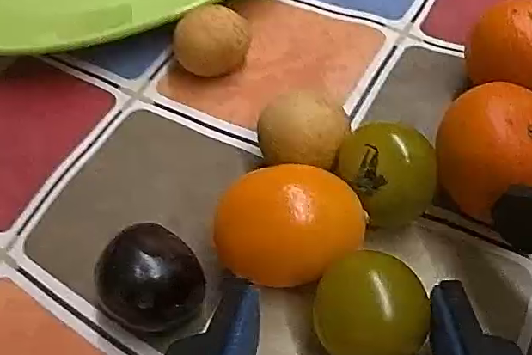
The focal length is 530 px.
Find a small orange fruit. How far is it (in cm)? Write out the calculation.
Position in the image: (284, 221)
Edge pixels: (214, 226), (364, 226)
Apparent size = 364 − 214 = 150 px
True size ≈ 3.7 cm
Distance from the camera = focal length × true size ÷ apparent size = 530 × 3.7 ÷ 150 = 13.1 cm
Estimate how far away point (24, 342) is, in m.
0.125
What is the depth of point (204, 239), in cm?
14.9
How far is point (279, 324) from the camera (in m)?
0.133
